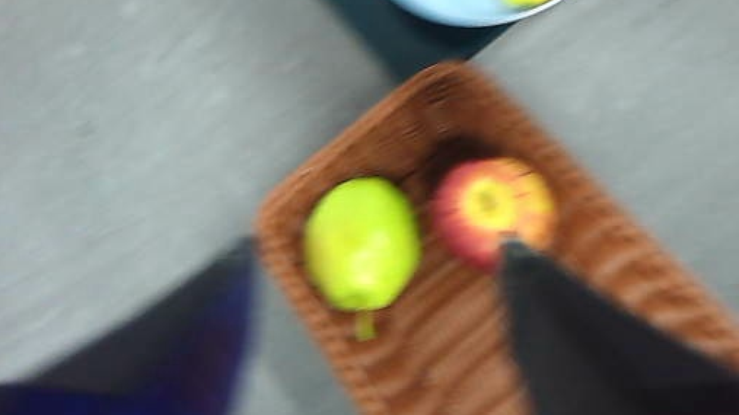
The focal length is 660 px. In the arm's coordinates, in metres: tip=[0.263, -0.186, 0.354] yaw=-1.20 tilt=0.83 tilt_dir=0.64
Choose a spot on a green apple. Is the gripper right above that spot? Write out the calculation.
Green apple: pixel (362, 248)
Where the gripper would land: (525, 375)
Offset right in the picture ≈ -0.085 m
Offset up in the picture ≈ 0.069 m
Picture right, in the arm's axes = (cos(yaw), sin(yaw)) = (cos(-1.20), sin(-1.20)) = (0.362, -0.932)
Picture up, in the arm's axes = (-sin(yaw), cos(yaw)) = (0.932, 0.362)
Move = offset right * picture right + offset up * picture up = -0.085 * (0.362, -0.932) + 0.069 * (0.932, 0.362) = (0.034, 0.104) m
Goal = tip + move = (0.263, -0.186) + (0.034, 0.104) = (0.297, -0.082) m
Length of the move = sqrt(0.034^2 + 0.104^2) = 0.109 m
Lined up (within 0.02 m)? 0.109 >= 0.02, so no
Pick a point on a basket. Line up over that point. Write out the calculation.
Basket: pixel (436, 386)
Where the gripper would land: (525, 375)
Offset right in the picture ≈ -0.056 m
Offset up in the picture ≈ -0.007 m
Picture right, in the arm's axes = (cos(yaw), sin(yaw)) = (cos(-1.20), sin(-1.20)) = (0.362, -0.932)
Picture up, in the arm's axes = (-sin(yaw), cos(yaw)) = (0.932, 0.362)
Move = offset right * picture right + offset up * picture up = -0.056 * (0.362, -0.932) + (-0.007) * (0.932, 0.362) = (-0.027, 0.050) m
Goal = tip + move = (0.263, -0.186) + (-0.027, 0.050) = (0.236, -0.136) m
Length of the move = sqrt((-0.027)^2 + 0.050^2) = 0.057 m
Lined up before moving (within 0.02 m)? 0.057 >= 0.02, so no
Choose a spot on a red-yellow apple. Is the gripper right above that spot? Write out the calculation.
Red-yellow apple: pixel (489, 201)
Where the gripper would land: (525, 375)
Offset right in the picture ≈ -0.005 m
Offset up in the picture ≈ 0.092 m
Picture right, in the arm's axes = (cos(yaw), sin(yaw)) = (cos(-1.20), sin(-1.20)) = (0.362, -0.932)
Picture up, in the arm's axes = (-sin(yaw), cos(yaw)) = (0.932, 0.362)
Move = offset right * picture right + offset up * picture up = -0.005 * (0.362, -0.932) + 0.092 * (0.932, 0.362) = (0.084, 0.038) m
Goal = tip + move = (0.263, -0.186) + (0.084, 0.038) = (0.347, -0.148) m
Length of the move = sqrt(0.084^2 + 0.038^2) = 0.092 m
Lined up (within 0.02 m)? 0.092 >= 0.02, so no
